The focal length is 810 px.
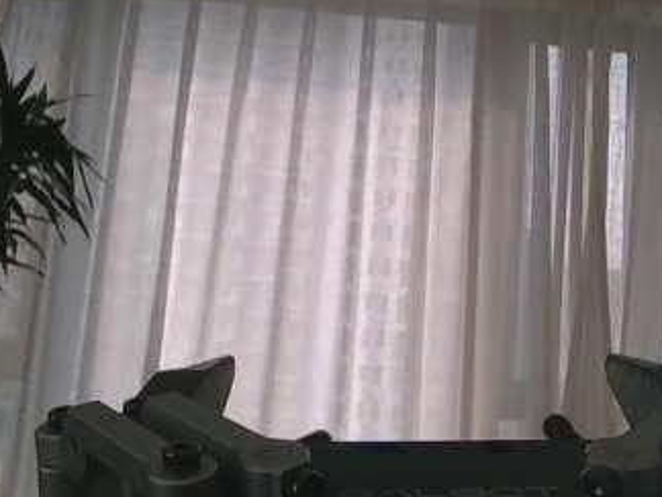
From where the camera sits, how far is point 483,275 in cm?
250.1

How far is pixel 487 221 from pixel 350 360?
60.5 centimetres

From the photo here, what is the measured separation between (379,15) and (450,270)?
0.86 m

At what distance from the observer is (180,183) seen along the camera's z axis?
2529 millimetres

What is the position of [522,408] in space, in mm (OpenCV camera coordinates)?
(583, 483, 2463)

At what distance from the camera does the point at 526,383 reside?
2.47 metres

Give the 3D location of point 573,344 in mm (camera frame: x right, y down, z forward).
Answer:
(750, 296, 2479)

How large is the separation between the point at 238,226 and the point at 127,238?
33.7 cm

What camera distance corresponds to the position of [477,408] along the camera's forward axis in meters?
2.46

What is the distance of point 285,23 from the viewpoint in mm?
2575

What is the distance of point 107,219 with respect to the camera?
2521 mm

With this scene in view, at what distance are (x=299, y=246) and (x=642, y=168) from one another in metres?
1.14

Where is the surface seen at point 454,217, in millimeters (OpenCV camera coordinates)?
(390, -98, 2518)

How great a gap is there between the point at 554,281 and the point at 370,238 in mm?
591

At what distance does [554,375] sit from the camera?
2471 millimetres

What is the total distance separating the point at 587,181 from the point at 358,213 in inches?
29.18

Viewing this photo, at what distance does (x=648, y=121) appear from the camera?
101.32 inches

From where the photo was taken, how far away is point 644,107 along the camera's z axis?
2.58 metres
